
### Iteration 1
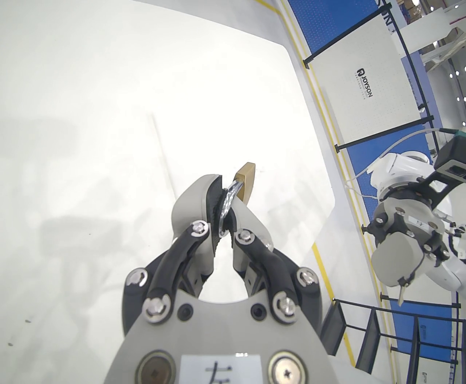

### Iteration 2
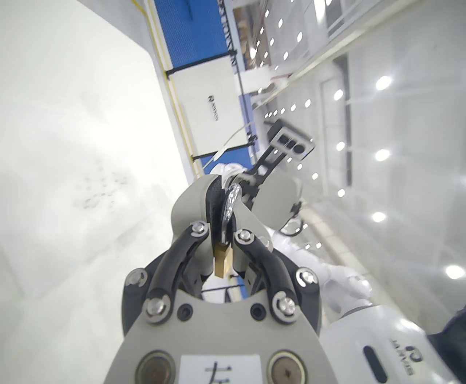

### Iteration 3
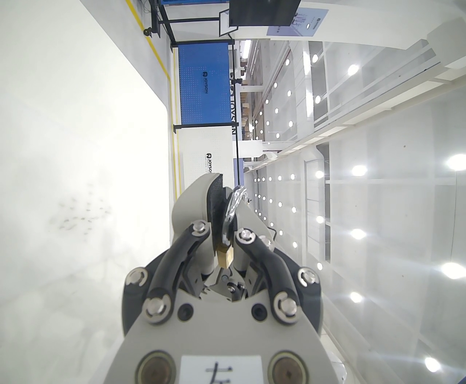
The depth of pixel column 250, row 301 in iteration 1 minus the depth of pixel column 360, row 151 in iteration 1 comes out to -250 cm.
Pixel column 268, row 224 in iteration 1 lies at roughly 37 cm from the camera.
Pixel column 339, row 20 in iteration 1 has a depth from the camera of 206 cm.
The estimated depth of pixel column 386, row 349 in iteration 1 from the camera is 320 cm.
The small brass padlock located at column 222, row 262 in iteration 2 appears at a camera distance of 11 cm.
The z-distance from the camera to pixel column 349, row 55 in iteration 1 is 217 cm.
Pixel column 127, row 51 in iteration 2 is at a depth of 41 cm.
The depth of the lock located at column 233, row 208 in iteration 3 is 11 cm.
